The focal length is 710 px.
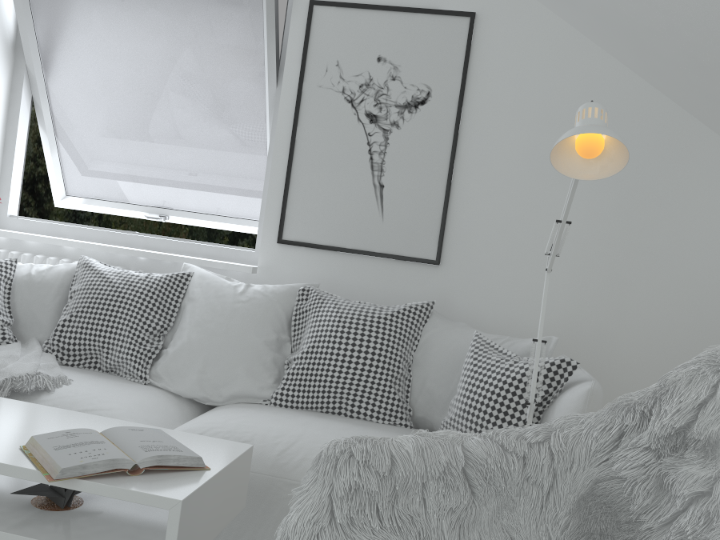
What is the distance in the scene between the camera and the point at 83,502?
63.3 inches

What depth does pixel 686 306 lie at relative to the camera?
288 cm

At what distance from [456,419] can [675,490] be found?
3.55 feet

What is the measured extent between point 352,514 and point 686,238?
216cm

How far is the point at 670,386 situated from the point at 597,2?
1.78m

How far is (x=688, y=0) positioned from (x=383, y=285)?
1537 millimetres

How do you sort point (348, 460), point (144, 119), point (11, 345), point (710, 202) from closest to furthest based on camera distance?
1. point (348, 460)
2. point (11, 345)
3. point (710, 202)
4. point (144, 119)

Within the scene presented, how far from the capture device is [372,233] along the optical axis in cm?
307

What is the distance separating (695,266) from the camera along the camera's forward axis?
2.87 meters

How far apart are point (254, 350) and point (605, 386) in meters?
1.44

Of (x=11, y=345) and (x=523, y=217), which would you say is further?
(x=523, y=217)

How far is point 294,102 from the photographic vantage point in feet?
10.3

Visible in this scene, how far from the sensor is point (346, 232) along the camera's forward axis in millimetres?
3085

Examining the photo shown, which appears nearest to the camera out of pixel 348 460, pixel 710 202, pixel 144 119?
pixel 348 460

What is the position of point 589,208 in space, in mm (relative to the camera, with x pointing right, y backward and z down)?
(941, -2939, -253)

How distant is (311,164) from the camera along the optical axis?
311cm

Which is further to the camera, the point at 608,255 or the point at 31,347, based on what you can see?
the point at 608,255

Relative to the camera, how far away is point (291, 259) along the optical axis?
313 centimetres

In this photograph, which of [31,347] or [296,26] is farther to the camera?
[296,26]

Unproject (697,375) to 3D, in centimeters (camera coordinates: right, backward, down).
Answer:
(60, -128, 19)

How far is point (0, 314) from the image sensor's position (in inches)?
106

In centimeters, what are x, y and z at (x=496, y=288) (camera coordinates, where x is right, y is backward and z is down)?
(57, -299, 8)

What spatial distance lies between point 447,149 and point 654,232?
0.91 meters
